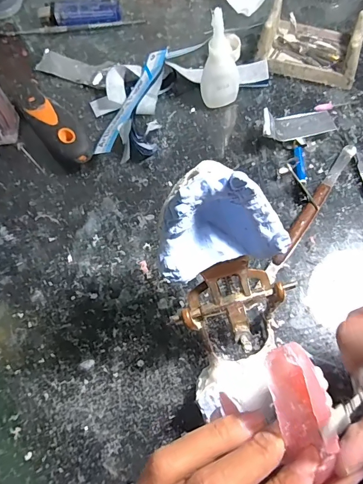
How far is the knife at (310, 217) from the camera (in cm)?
31.1
